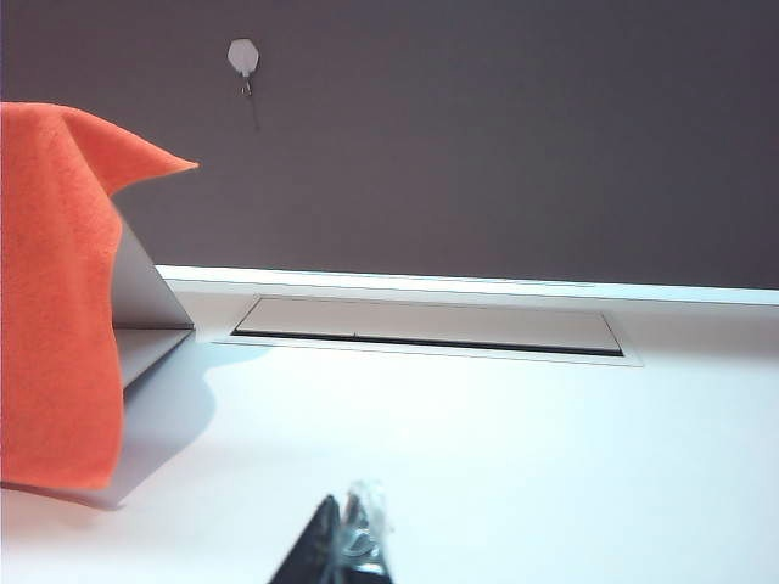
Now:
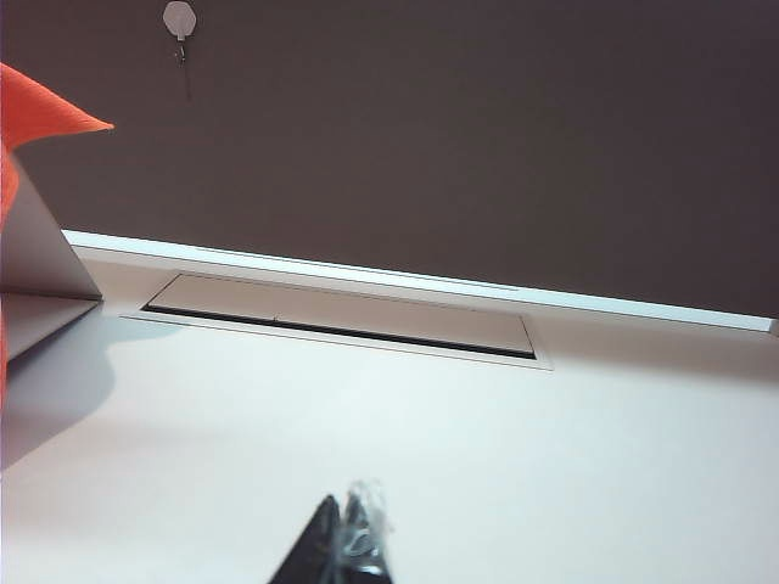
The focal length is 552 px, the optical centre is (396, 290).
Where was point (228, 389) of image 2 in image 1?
[319, 406]
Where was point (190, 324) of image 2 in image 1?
[277, 345]
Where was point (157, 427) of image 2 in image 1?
[259, 446]
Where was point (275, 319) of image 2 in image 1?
[355, 334]
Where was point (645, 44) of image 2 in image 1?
[713, 20]
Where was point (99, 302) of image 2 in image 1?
[191, 330]
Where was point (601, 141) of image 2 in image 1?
[675, 125]
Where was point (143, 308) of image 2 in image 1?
[232, 333]
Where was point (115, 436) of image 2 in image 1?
[221, 456]
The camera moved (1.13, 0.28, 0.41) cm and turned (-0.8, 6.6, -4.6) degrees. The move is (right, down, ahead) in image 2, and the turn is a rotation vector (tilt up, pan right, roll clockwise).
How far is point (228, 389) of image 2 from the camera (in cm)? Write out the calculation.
Match in image 1: (319, 406)
Lens distortion: small
Without the rotation = (319, 406) rotated by (0.8, -6.6, 4.6) degrees = (244, 391)
Shift in x = 244 − 228 = 16 px
Pixels from centre = 244 − 396 = -152 px
Depth = (focal length × move right − pixels from centre × move ahead) / shift = (552 × 1.13 − (-152) × 0.41) / 16 = (623.76 − (-62.32)) / 16 = 686.08 / 16 = 42.9 cm
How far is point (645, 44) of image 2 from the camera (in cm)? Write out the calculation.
Match in image 1: (713, 20)
Lens distortion: small
Without the rotation = (713, 20) rotated by (0.8, -6.6, 4.6) degrees = (654, 49)
Shift in x = 654 − 645 = 9 px, too small to triangulate
Depth ≈ 52.0 cm
